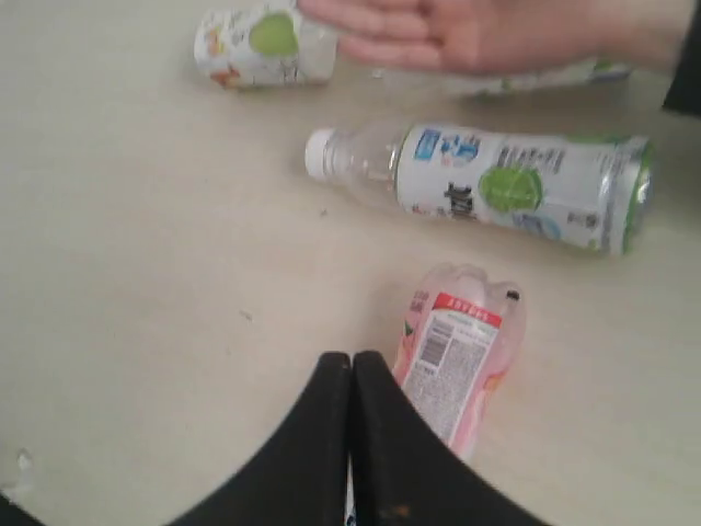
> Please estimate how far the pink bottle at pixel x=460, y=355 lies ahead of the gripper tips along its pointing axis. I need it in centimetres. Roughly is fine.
About 15 cm.
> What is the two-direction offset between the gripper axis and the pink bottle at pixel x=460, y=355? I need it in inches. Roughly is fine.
Right by 2 in / down by 3 in.
